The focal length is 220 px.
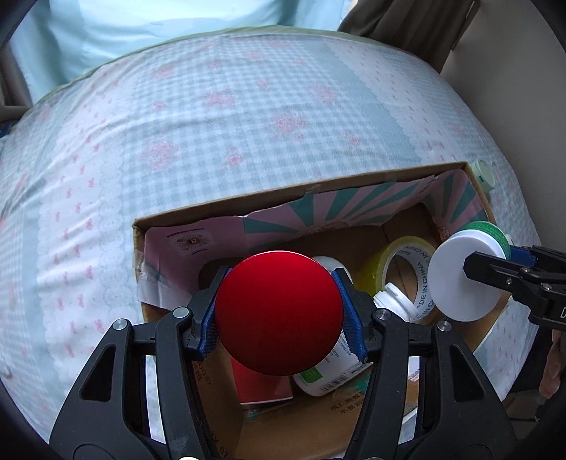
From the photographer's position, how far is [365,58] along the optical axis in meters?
0.407

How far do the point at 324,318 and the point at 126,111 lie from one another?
1.236ft

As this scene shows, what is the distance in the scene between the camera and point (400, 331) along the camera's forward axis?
6.4 cm

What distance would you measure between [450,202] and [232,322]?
0.880 feet

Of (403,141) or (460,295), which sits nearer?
(460,295)

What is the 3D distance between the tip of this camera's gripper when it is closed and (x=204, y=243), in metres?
0.062

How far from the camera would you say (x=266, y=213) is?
0.134m

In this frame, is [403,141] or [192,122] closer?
[192,122]

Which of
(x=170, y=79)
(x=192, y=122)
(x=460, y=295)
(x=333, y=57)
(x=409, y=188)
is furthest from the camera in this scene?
(x=333, y=57)

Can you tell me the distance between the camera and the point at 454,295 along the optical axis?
0.376 feet

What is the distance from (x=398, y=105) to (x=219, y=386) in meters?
0.494

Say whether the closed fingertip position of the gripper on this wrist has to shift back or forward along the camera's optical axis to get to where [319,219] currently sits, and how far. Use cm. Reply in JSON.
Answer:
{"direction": "forward", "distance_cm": 4.8}

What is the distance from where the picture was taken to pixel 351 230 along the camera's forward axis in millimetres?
225

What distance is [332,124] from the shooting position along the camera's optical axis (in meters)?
0.284

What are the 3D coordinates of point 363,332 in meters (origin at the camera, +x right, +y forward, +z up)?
(0.030, 0.070, -0.044)

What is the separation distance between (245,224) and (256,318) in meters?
0.066

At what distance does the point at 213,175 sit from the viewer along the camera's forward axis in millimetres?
229

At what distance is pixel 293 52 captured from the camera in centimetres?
36.0

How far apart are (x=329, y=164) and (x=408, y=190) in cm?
11.2

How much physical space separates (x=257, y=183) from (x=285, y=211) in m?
0.102

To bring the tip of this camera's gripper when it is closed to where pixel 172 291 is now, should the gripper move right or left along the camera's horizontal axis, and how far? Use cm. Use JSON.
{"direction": "left", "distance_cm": 7.0}

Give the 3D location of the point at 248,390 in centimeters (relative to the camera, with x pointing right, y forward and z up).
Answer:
(-2.6, 12.1, -12.9)

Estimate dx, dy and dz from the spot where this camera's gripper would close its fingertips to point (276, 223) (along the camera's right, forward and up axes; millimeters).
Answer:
(-5, 23, 30)

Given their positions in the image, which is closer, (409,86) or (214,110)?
(214,110)

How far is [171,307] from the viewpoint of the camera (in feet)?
0.358

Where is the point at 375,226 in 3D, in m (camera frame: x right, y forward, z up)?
(0.104, 0.230, -0.012)

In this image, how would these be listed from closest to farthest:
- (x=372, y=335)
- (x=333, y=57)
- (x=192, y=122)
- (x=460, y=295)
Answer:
1. (x=372, y=335)
2. (x=460, y=295)
3. (x=192, y=122)
4. (x=333, y=57)
